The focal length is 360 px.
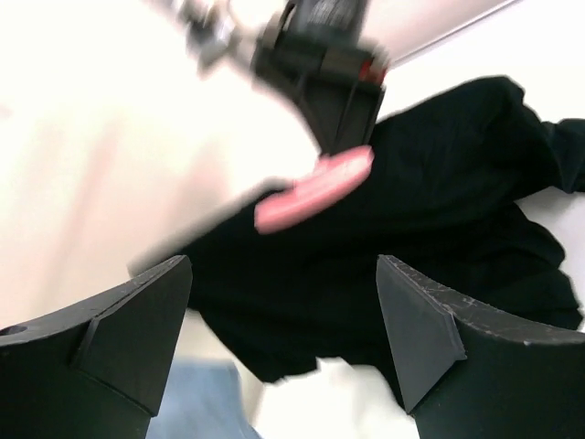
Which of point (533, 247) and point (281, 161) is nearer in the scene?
point (533, 247)

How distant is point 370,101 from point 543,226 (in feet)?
0.989

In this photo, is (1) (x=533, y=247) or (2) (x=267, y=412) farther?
(2) (x=267, y=412)

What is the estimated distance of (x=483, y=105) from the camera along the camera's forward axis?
366 millimetres

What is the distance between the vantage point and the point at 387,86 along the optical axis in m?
0.810

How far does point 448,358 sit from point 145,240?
0.594 m

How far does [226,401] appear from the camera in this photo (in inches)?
14.15

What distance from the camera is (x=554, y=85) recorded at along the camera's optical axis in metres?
0.494

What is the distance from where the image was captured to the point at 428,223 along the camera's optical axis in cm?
36.8

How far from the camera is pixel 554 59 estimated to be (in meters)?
0.511

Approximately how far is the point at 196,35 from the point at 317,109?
106mm

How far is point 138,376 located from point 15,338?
41 millimetres

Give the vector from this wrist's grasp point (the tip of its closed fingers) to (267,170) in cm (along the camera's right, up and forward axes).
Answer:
(-5.3, 13.1, 60.9)

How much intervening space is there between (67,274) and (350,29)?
516 mm

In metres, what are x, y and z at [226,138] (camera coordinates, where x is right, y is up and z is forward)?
(-0.135, 0.169, 0.701)

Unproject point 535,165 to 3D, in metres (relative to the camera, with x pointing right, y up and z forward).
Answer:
(0.271, 0.067, 0.399)

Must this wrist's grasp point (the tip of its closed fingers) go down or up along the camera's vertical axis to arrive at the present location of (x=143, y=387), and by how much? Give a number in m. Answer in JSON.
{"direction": "down", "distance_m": 0.031}

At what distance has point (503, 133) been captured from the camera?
37.3 centimetres

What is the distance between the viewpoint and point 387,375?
1.601 ft

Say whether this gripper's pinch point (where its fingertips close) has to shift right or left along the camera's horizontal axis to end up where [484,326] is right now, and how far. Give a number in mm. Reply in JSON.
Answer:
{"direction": "right", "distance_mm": 45}

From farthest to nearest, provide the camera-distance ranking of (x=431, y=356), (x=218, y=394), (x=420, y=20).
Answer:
(x=420, y=20), (x=218, y=394), (x=431, y=356)

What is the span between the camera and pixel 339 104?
0.905 ft

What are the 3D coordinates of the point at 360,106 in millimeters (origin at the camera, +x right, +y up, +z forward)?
(51, 91, 277)

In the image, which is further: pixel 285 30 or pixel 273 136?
pixel 273 136

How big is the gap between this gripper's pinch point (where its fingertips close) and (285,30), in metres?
0.194

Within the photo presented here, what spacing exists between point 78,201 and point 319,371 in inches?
18.65

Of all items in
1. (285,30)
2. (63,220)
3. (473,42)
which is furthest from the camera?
(473,42)
